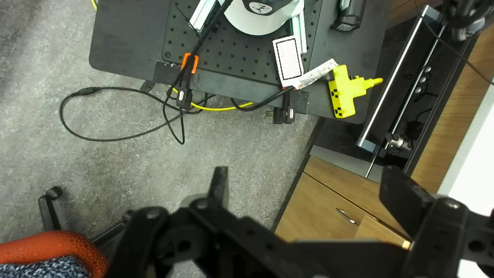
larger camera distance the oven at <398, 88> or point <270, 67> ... The oven at <398, 88>
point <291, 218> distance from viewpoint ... 1209 mm
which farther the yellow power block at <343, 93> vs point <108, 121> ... Point <108, 121>
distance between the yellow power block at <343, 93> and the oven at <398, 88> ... 304 mm
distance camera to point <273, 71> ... 607 mm
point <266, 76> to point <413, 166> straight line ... 427 mm
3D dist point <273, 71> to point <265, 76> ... 18 mm
